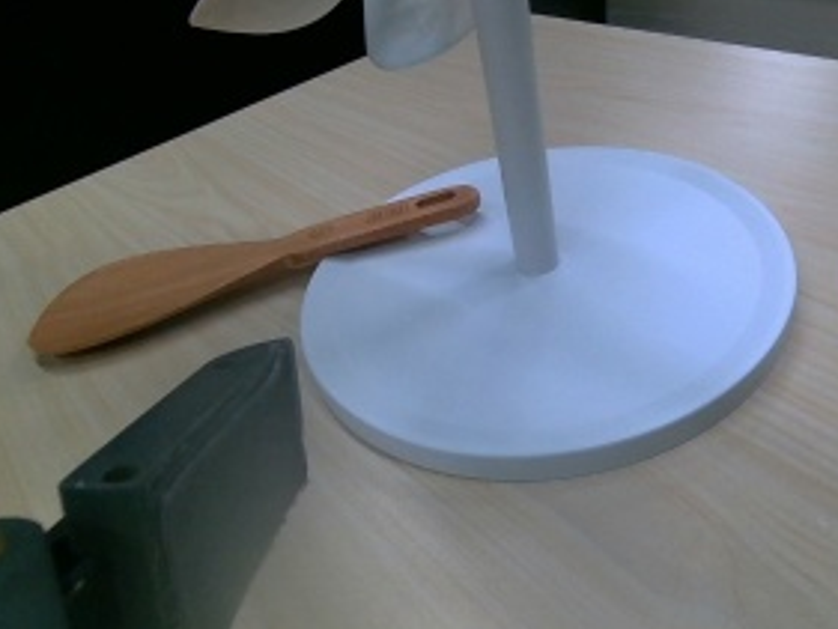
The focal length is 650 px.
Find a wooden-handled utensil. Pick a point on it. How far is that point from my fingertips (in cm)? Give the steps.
Where the fingertips would meet: at (569, 365), depth ~ 11.2 cm
Wooden-handled utensil: at (138, 290), depth ~ 31.5 cm
Forward = object depth - fingertip depth = 31.5 - 11.2 = 20.3 cm
Right of the fingertips ~ -19.4 cm
Down from the fingertips ~ -2.4 cm
Straight-line distance = sqrt(forward**2 + right**2 + down**2) = sqrt(20.3**2 + (-19.4)**2 + (-2.4)**2) = 28.2 cm
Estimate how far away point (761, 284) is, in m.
0.25
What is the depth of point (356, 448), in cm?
23.2
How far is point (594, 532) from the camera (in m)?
0.19
